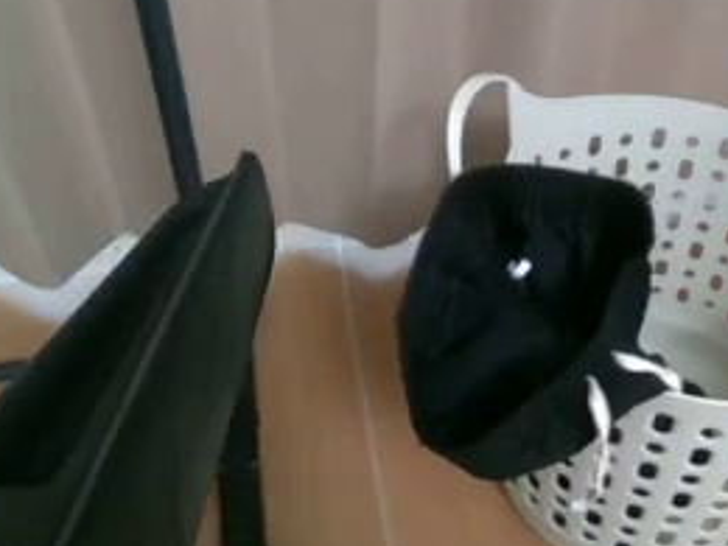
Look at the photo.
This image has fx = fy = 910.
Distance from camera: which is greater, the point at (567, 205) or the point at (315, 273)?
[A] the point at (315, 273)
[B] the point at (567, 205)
[A] the point at (315, 273)
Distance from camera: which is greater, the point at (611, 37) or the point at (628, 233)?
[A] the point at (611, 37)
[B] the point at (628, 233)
[A] the point at (611, 37)
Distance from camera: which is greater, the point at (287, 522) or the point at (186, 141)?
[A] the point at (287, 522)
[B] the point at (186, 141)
[A] the point at (287, 522)
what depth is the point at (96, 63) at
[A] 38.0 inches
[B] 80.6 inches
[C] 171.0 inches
[A] 38.0 inches
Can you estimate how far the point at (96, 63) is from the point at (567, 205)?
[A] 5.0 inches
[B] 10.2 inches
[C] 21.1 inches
[C] 21.1 inches
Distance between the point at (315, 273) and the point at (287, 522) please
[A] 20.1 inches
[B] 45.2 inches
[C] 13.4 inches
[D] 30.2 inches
[C] 13.4 inches
